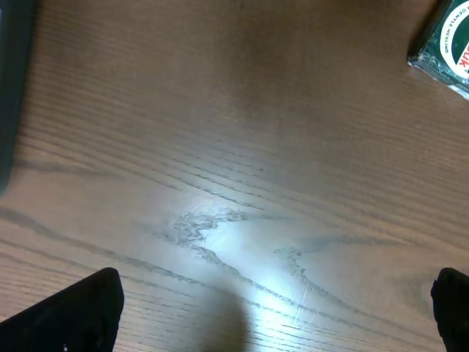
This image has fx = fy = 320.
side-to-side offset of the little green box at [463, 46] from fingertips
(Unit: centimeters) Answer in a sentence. For the fingers to line up with the little green box at [463, 46], the hand should shift 13.4 cm to the right.
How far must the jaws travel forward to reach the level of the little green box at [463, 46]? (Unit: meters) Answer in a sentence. The gripper's remaining advance to be level with the little green box at [463, 46] is 0.171 m.
